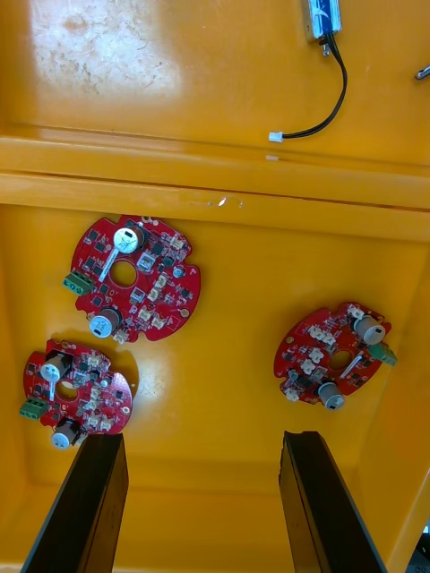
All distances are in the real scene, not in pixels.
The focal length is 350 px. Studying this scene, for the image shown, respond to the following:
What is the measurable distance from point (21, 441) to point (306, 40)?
0.37 metres

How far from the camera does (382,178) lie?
166mm

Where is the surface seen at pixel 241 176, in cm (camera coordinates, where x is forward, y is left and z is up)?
(16.6, -1.6, 4.8)

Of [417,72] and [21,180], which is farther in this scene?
[417,72]

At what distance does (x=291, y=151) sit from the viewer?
221mm

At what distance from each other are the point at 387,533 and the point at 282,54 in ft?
1.16

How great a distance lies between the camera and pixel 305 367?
10.37 inches

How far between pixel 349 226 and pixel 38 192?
153 mm

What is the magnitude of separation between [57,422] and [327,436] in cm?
23.2

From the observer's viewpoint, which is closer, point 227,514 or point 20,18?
point 20,18

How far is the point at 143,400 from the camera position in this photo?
0.29m

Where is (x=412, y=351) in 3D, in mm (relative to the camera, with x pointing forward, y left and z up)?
(260, -154, -55)

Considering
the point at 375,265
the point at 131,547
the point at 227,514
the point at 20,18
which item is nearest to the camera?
the point at 20,18

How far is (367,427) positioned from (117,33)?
34.9 cm

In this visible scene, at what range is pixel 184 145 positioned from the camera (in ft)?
0.70

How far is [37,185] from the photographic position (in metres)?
0.17

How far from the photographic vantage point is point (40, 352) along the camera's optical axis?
0.27 meters

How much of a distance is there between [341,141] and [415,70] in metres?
0.06

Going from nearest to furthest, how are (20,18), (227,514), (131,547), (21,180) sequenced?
(21,180), (20,18), (131,547), (227,514)

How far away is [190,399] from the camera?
291 millimetres

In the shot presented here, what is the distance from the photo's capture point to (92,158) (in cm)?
16.1

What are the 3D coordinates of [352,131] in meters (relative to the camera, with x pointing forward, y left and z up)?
(0.218, -0.091, 0.092)

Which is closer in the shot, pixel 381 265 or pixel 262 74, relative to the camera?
pixel 262 74
